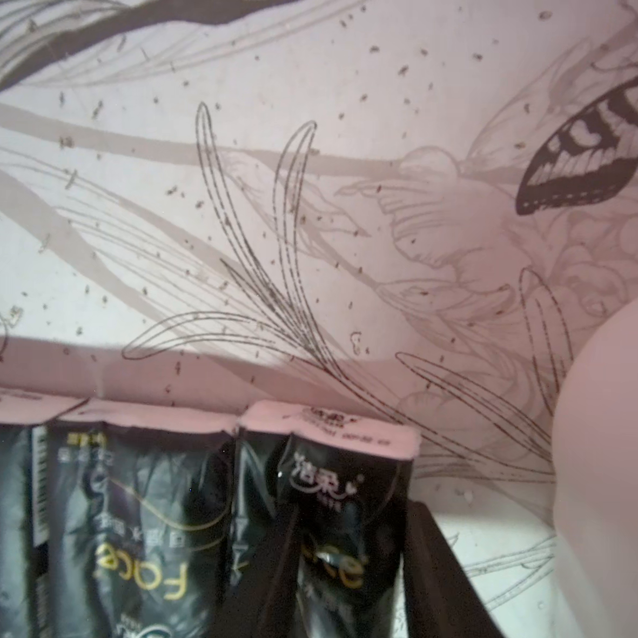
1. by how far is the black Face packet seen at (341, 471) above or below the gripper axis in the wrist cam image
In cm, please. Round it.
up: 2
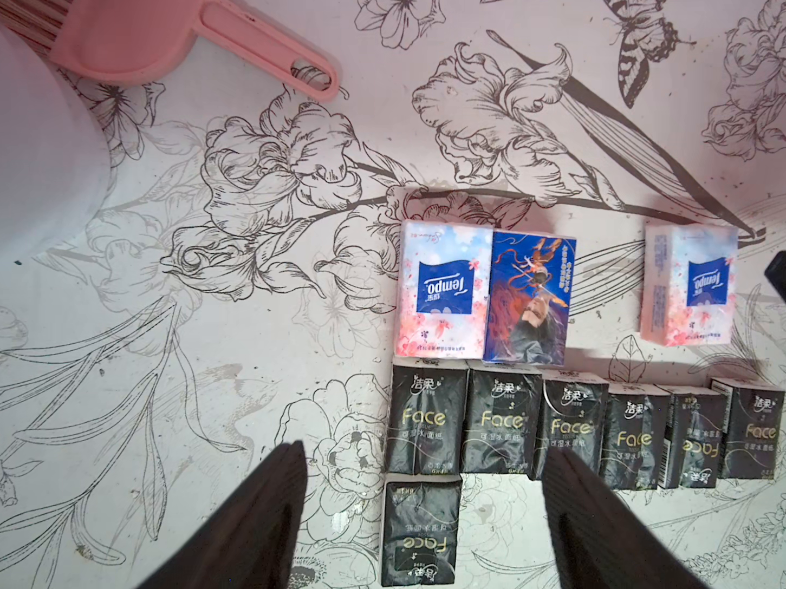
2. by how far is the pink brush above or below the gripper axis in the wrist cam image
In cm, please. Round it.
up: 11
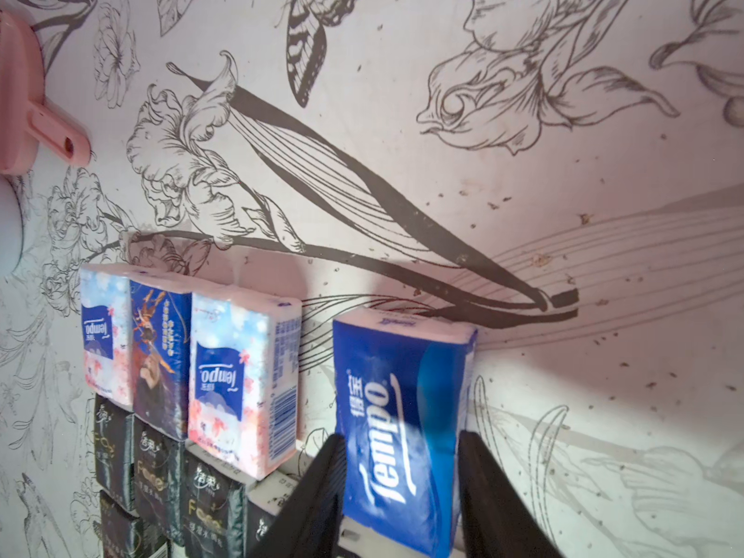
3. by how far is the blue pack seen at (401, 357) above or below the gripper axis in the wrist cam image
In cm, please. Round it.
up: 2
